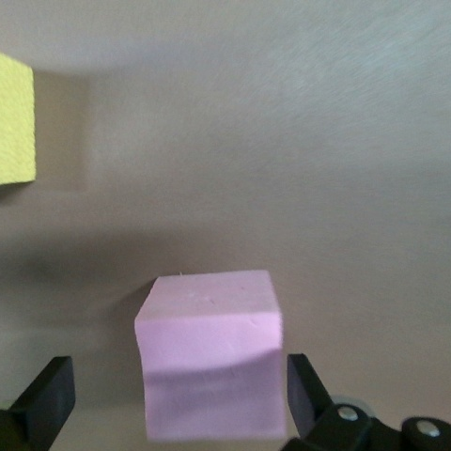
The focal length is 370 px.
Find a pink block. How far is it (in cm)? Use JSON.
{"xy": [209, 328], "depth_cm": 15.5}
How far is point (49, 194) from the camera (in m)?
0.21
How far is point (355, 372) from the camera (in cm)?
22.1
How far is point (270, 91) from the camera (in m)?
0.19
